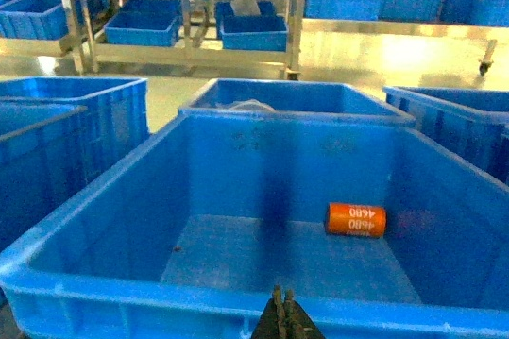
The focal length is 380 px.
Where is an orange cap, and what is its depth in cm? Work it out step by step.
Location: (347, 218)
Edge pixels: (327, 217), (385, 222)
Span in the image = √((385 - 327)² + (222 - 217)²) = 58 px
Real span ≈ 8.0 cm
Distance = focal length · real span / span in the image = 380 · 8.0 / 58 = 52.4 cm
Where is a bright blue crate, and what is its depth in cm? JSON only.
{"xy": [225, 93], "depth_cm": 94.1}
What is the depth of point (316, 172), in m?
0.550
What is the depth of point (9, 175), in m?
0.400
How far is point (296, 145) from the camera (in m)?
0.537
